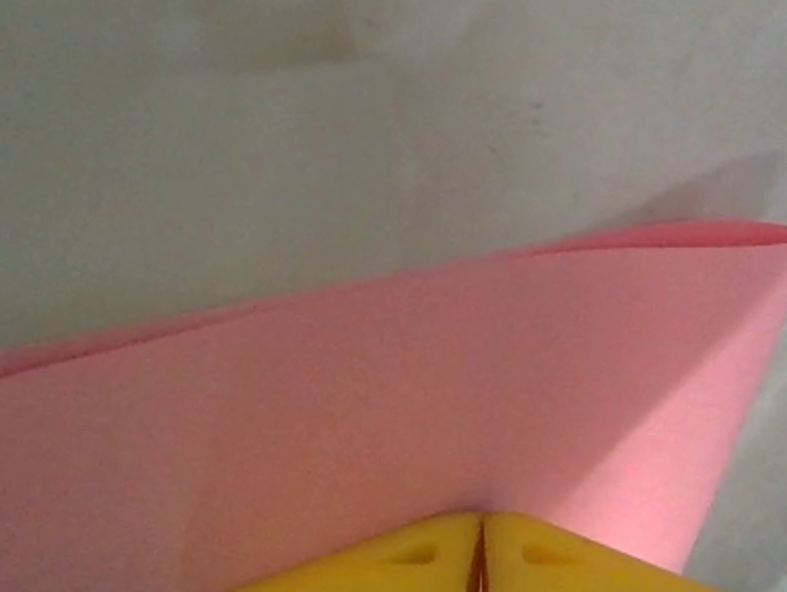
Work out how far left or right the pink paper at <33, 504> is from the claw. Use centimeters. Left 3.1 centimeters.
